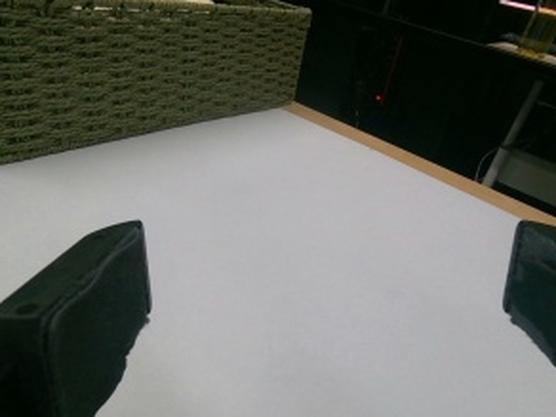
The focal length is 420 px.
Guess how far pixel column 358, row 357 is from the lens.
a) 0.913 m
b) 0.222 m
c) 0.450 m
b

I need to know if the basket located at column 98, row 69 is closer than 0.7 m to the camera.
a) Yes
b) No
a

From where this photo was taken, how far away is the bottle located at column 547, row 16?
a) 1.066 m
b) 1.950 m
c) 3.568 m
a

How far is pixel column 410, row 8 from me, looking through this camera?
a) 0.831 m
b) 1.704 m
b

